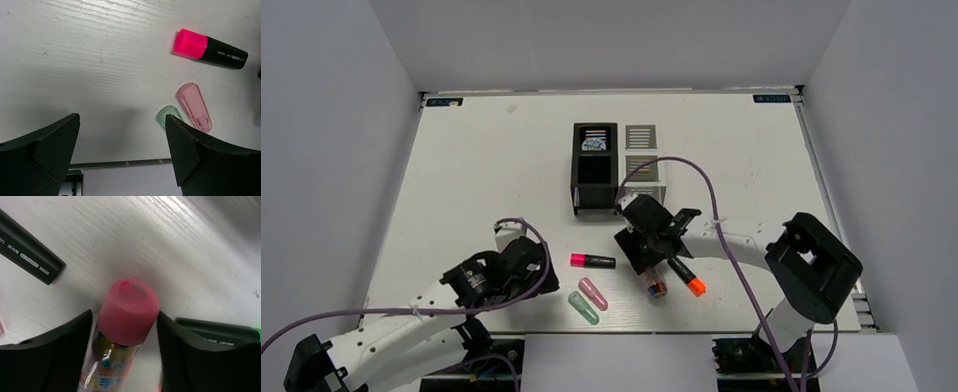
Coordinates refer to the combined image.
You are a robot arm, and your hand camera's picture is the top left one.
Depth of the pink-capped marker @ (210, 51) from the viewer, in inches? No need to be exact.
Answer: 7 in
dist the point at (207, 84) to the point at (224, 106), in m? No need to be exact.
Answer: 0.05 m
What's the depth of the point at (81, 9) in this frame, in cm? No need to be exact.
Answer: 15 cm
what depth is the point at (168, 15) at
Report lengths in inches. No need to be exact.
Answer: 7 in
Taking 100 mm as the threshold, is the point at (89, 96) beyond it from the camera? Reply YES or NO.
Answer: YES
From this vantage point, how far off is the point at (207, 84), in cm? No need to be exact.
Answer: 22 cm
